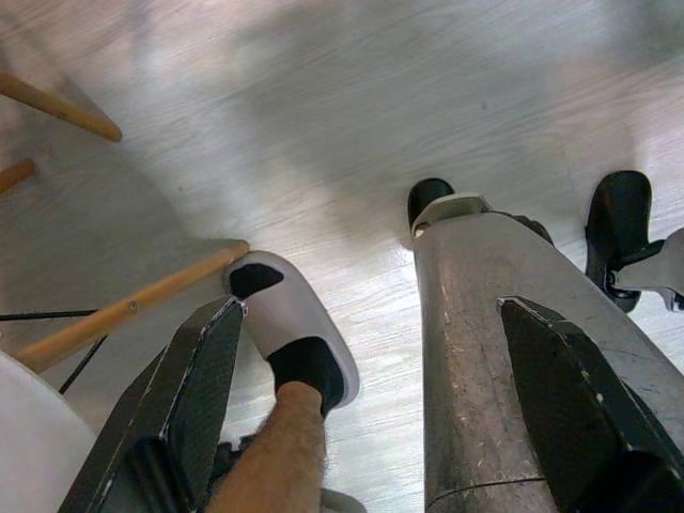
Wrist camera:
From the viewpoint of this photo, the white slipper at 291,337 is 23.5 inches away.
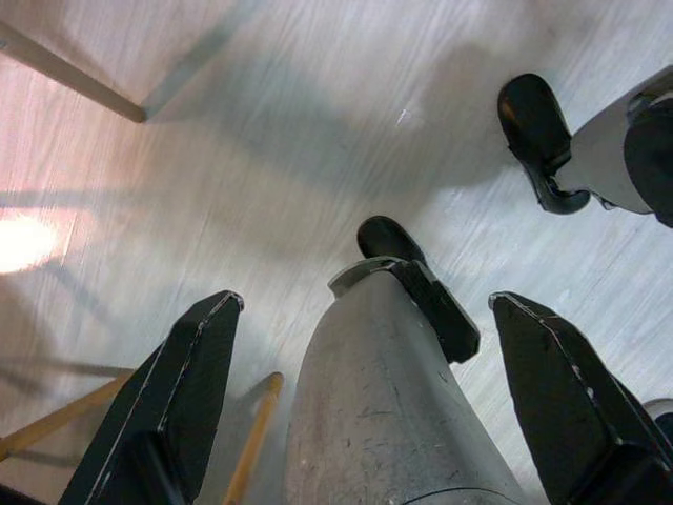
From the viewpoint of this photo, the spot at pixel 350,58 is 21.5 inches away.
